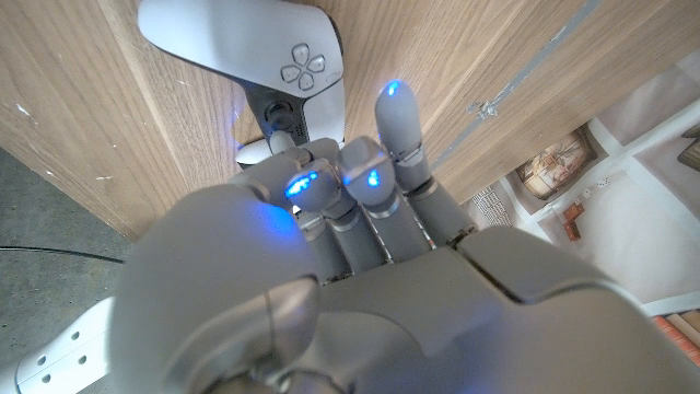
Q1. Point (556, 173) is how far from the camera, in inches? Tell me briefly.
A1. The photo places point (556, 173) at a depth of 18.9 inches.

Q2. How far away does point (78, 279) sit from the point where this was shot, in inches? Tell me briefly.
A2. Point (78, 279) has a depth from the camera of 24.9 inches.

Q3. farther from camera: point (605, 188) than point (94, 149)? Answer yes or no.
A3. Yes.

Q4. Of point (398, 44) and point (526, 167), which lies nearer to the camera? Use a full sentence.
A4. Checking point (398, 44) against point (526, 167), the one with less depth is point (398, 44).

